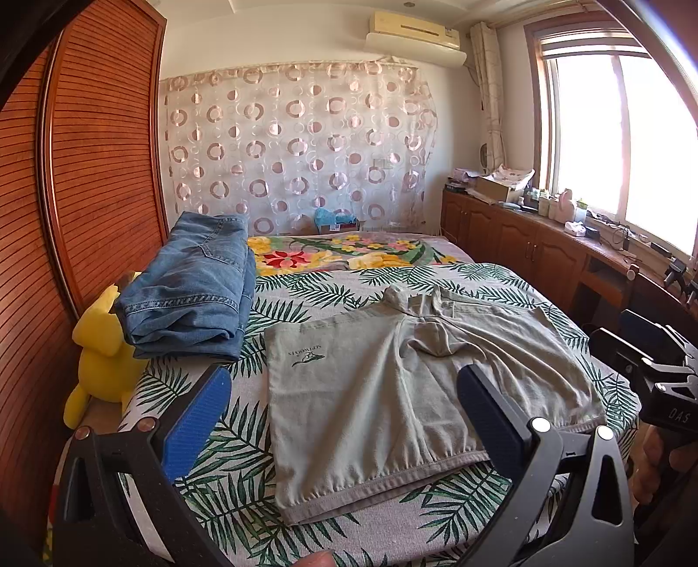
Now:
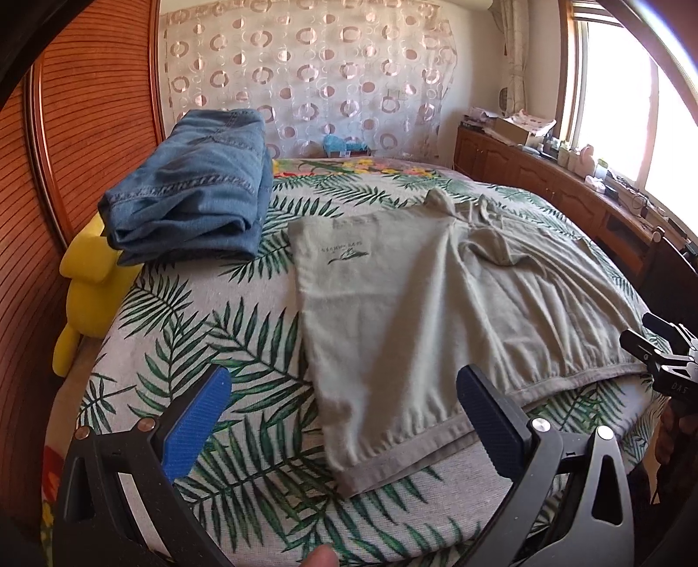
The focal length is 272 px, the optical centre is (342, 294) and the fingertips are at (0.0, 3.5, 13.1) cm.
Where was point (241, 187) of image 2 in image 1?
[225, 305]
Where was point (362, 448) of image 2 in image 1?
[298, 497]
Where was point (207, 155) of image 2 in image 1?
[198, 274]
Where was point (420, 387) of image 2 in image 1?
[344, 460]
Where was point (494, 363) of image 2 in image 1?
[408, 443]
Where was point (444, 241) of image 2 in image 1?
[388, 341]
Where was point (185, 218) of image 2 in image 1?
[184, 329]
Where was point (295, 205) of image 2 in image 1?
[273, 308]
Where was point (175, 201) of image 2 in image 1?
[175, 317]
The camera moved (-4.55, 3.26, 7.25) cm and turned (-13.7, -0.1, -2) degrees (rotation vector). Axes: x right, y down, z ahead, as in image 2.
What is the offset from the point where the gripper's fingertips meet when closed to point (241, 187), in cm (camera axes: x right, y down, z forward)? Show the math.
In image 1: (225, 305)
Lens distortion: too large to triangulate
Depth ≈ 21.8 cm
Right of the camera ≈ -9.0 cm
Down from the camera ≈ -9.6 cm
From the fingertips = (right, down, depth) - fingertips = (-9.0, -9.6, 21.8) - (0.0, 3.5, 13.1) = (-9.0, -13.1, 8.7) cm
Between the fingers? no
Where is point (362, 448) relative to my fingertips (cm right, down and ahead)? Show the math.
In image 1: (298, 497)
Lens distortion: too large to triangulate
Depth ≈ 11.3 cm
Right of the camera ≈ 0.9 cm
Down from the camera ≈ 7.3 cm
From the fingertips = (right, down, depth) - fingertips = (0.9, 7.3, 11.3) - (0.0, 3.5, 13.1) = (0.9, 3.8, -1.8) cm
Between the fingers? no
